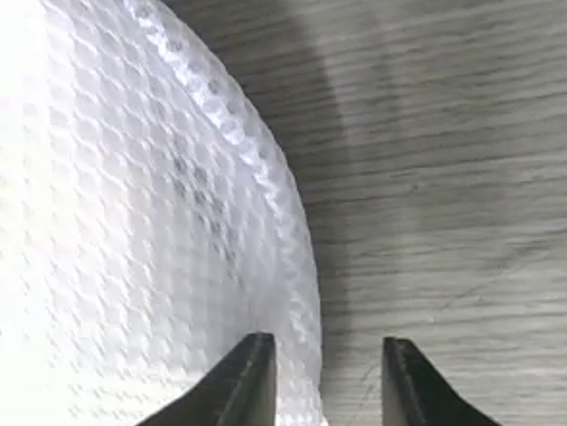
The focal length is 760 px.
<question>How far into the scene is the surface at column 83, row 346, counting from the camera?
A: 4 centimetres B: 15 centimetres C: 7 centimetres D: 30 centimetres</question>
<answer>B: 15 centimetres</answer>
<question>Please report the distance between the lens and the surface at column 137, row 255.
A: 8 centimetres B: 42 centimetres C: 24 centimetres D: 14 centimetres</question>
<answer>D: 14 centimetres</answer>
<question>Can you tell how far the surface at column 205, row 401 is from the camera?
A: 10 centimetres B: 41 centimetres C: 21 centimetres</question>
<answer>A: 10 centimetres</answer>
<question>What's the distance from my viewpoint to the surface at column 280, row 203?
A: 25 centimetres B: 72 centimetres C: 15 centimetres D: 43 centimetres</question>
<answer>C: 15 centimetres</answer>
<question>How far is the surface at column 180, row 157 from me, looking through this camera?
A: 7 centimetres B: 14 centimetres C: 10 centimetres</question>
<answer>B: 14 centimetres</answer>
<question>I'm wondering how far the surface at column 180, row 157 is from the surface at column 513, row 85.
A: 7 centimetres B: 3 centimetres C: 14 centimetres</question>
<answer>A: 7 centimetres</answer>
<question>What's the range from the camera to the surface at column 513, row 85?
A: 33 centimetres B: 7 centimetres C: 15 centimetres D: 3 centimetres</question>
<answer>C: 15 centimetres</answer>
<question>Work out how far the surface at column 398, row 162 is from the camera's viewpoint.
A: 9 centimetres B: 59 centimetres C: 31 centimetres D: 17 centimetres</question>
<answer>D: 17 centimetres</answer>
